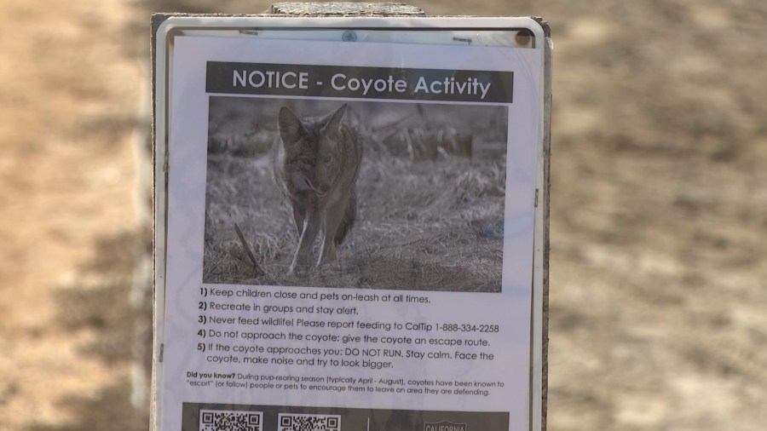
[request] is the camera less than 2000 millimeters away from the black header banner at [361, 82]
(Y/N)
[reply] Y
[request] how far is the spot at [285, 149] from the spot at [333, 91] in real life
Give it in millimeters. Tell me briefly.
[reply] approx 45 millimeters
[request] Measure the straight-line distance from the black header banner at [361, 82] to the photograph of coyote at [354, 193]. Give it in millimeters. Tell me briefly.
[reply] Just about 66 millimeters.
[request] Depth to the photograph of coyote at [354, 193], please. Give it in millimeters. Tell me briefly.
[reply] 768 millimeters from the camera.
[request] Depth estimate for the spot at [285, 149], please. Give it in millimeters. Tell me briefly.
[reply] Estimated at 767 millimeters.
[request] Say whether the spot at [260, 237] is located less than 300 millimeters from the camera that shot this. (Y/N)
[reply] N
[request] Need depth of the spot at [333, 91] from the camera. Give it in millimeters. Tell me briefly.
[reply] Its depth is about 759 millimeters.
